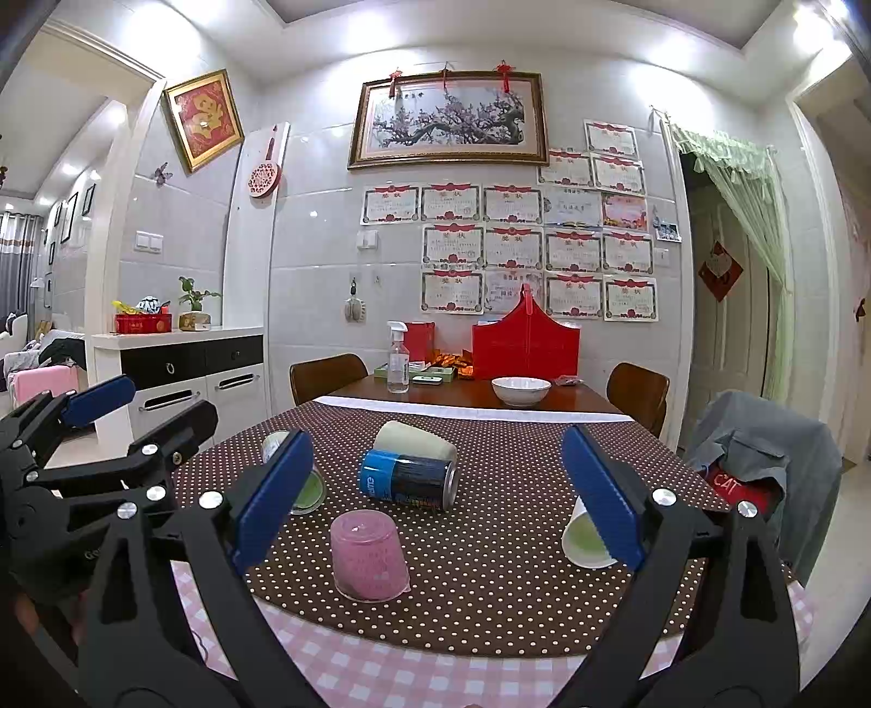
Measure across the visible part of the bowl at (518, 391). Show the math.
Physical size ≈ 14.4 cm
Opposite edges: (495, 392), (547, 392)
Size in pixels = 547 - 495 = 52 px
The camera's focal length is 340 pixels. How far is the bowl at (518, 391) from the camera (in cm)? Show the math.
Distance = focal length × physical size / size in pixels = 340 × 14.4 / 52 = 94.2 cm
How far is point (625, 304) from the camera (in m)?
1.361
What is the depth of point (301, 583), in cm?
22.7
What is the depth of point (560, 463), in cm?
51.2
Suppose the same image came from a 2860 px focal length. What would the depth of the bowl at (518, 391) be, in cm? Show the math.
Distance = focal length × physical size / size in pixels = 2860 × 14.4 / 52 = 792.0 cm
